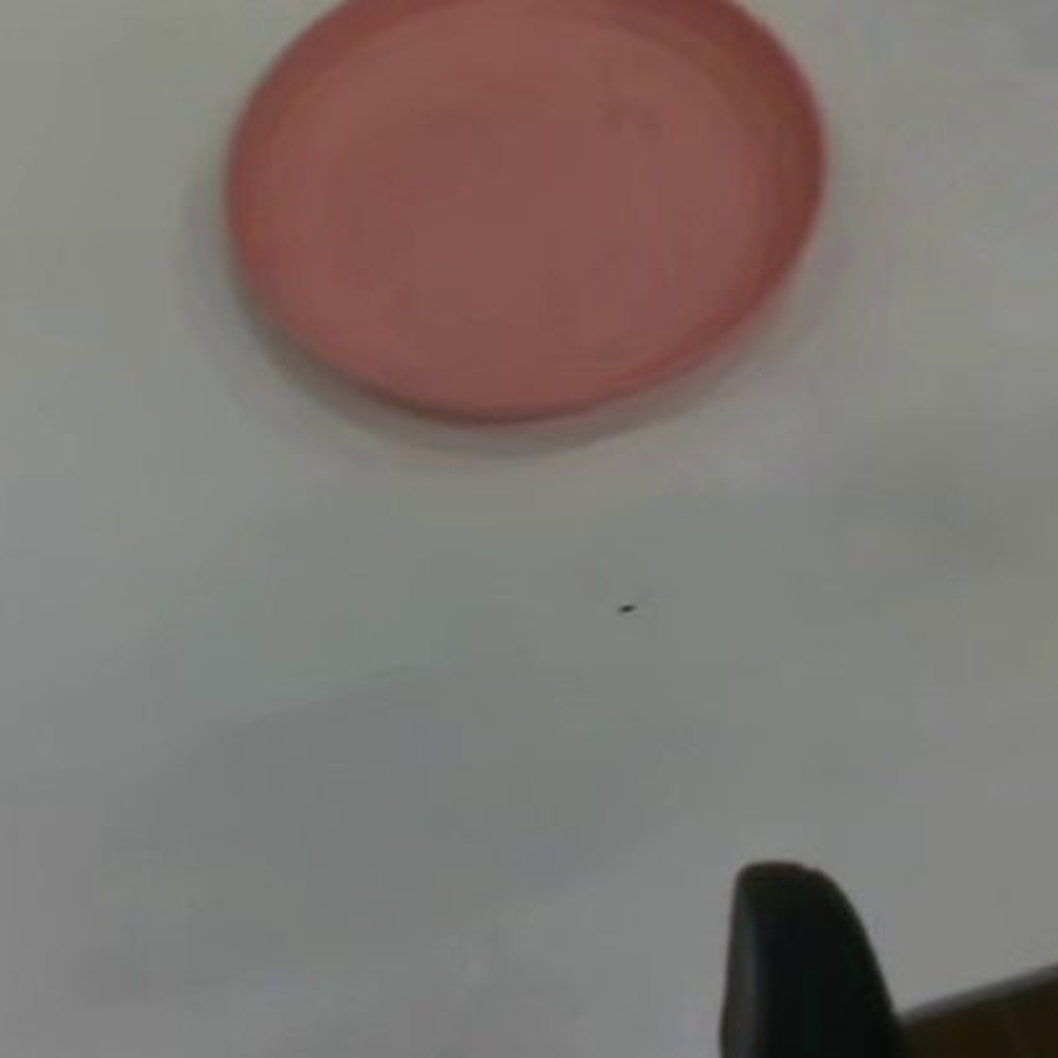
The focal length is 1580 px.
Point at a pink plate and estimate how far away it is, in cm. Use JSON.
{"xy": [519, 197], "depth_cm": 54.5}
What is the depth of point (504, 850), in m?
0.447
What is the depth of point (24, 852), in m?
0.457
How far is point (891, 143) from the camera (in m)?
0.547
